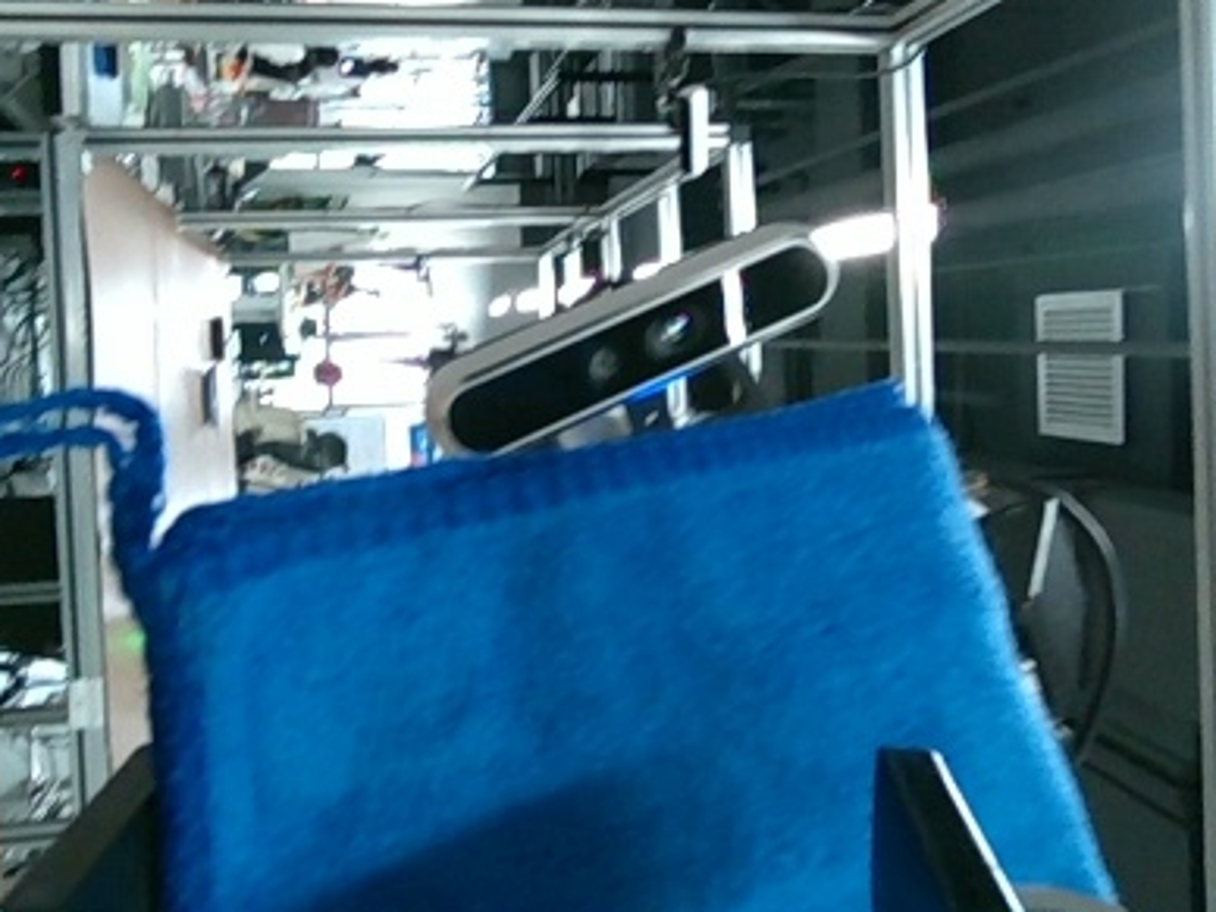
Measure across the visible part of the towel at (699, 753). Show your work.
Physical span ≈ 12.0 cm
Edge pixels: (162, 784), (1047, 734)
Apparent span = √((1047 − 162)² + (784 − 734)²) = 886 px
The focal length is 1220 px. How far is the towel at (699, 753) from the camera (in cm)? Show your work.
Depth = focal length × physical span / apparent span = 1220 × 12.0 / 886 = 16.5 cm
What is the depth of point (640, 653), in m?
0.16
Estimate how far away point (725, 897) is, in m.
0.16
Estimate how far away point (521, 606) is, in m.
0.16
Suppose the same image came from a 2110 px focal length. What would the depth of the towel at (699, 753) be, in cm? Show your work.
Depth = focal length × physical span / apparent span = 2110 × 12.0 / 886 = 28.6 cm
